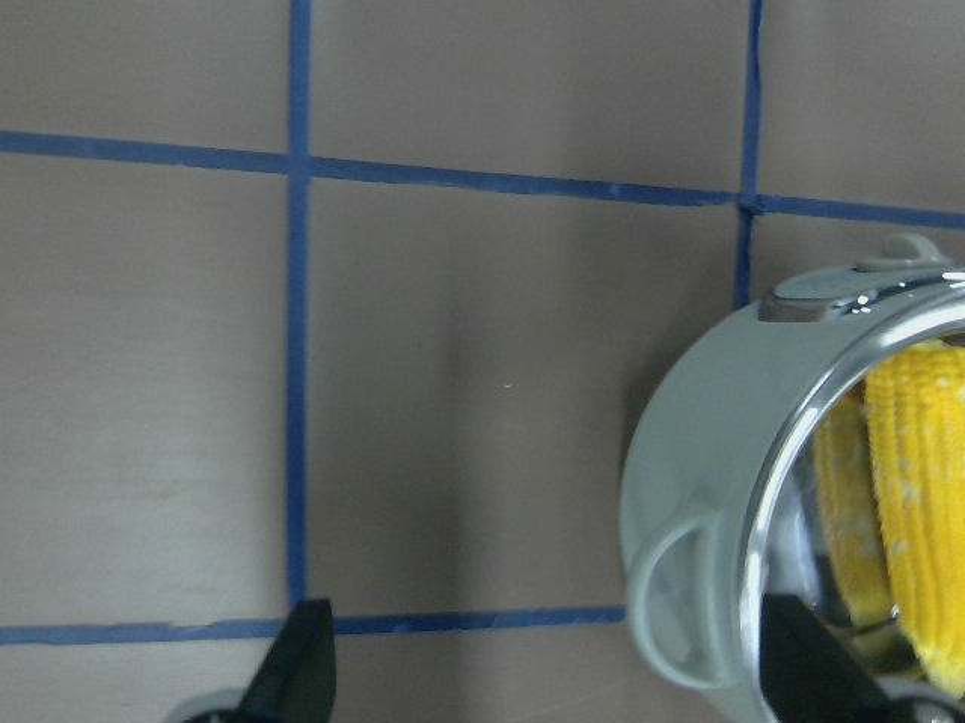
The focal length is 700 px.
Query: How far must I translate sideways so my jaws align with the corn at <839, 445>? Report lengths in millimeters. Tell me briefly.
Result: 170 millimetres to the right or so.
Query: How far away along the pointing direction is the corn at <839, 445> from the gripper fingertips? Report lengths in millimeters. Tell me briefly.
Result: 206 millimetres ahead.
